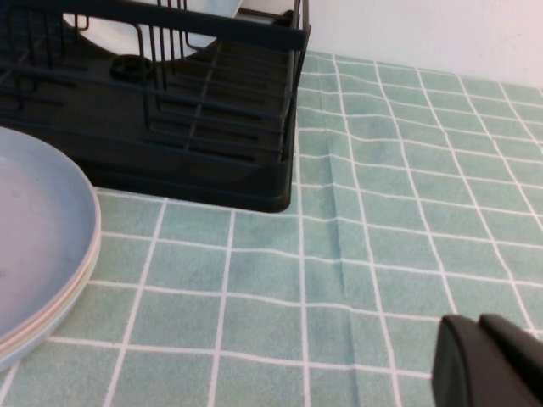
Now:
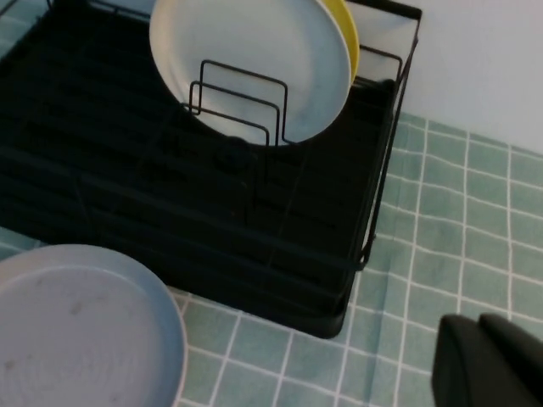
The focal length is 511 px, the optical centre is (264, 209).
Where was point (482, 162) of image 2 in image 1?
[394, 78]
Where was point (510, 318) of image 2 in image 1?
[465, 181]
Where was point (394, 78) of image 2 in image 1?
[292, 7]
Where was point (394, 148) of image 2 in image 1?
[306, 72]
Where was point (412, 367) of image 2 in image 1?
[379, 225]
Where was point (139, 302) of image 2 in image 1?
[29, 184]
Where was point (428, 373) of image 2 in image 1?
[397, 228]
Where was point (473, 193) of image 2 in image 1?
[393, 99]
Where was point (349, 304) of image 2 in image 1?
[294, 184]
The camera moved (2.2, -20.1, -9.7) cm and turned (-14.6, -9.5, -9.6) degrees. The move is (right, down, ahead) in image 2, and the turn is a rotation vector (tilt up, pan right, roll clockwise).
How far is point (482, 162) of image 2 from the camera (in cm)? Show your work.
Same point in image 1: (394, 78)
Lens distortion: small
Corrected for the turn = (394, 78) rotated by (14.6, 9.5, 9.6) degrees = (545, -51)
Disparity in y = -51 − 162 = -213 px
Pixels from centre = -51 − 209 = -260 px
Depth = (focal length × move down − pixels from centre × move ahead) / disparity = (511 × (-20.1) − (-260) × (-9.7)) / (-213) = (-10271.1 − 2522) / (-213) = -12793.1 / (-213) = 60.1 cm
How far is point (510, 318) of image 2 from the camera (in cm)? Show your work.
Same point in image 1: (465, 181)
Lens distortion: small
Corrected for the turn = (465, 181) rotated by (14.6, 9.5, 9.6) degrees = (596, 84)
Disparity in y = 84 − 318 = -234 px
Pixels from centre = 84 − 209 = -125 px
Depth = (focal length × move down − pixels from centre × move ahead) / disparity = (511 × (-20.1) − (-125) × (-9.7)) / (-234) = (-10271.1 − 1212.5) / (-234) = -11483.6 / (-234) = 49.1 cm
